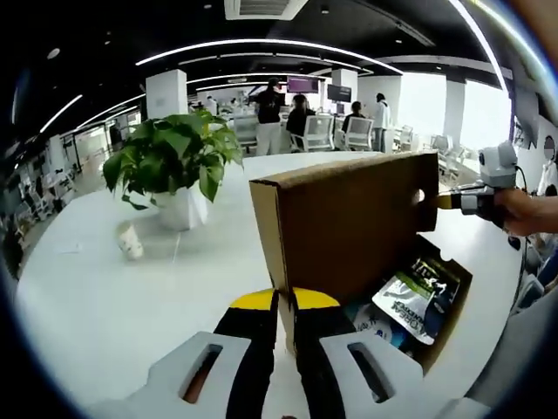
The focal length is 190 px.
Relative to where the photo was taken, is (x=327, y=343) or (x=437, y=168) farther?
(x=437, y=168)

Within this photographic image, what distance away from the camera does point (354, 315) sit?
0.213 metres

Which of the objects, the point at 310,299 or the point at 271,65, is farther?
the point at 271,65

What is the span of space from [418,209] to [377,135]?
376.7 cm

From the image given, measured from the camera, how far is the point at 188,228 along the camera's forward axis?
0.437 metres

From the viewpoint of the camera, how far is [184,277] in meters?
0.316

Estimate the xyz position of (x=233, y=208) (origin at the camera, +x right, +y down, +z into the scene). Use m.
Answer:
(-0.157, -0.001, 0.537)

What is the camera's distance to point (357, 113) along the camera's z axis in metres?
2.906

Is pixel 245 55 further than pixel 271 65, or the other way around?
pixel 271 65

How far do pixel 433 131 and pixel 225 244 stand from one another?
18.061ft

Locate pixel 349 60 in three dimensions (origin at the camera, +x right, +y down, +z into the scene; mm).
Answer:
(2010, -4667, 4187)

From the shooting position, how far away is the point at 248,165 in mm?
867

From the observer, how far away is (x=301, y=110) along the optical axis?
247.9 cm

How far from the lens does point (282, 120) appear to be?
9.103 feet

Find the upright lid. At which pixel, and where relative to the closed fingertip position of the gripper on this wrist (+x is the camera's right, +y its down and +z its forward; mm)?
(349, 227), offset (65, -32, 49)

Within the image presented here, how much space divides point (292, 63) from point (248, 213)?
6357mm

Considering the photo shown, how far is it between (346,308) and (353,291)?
3.2 cm

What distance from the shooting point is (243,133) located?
9.371 feet
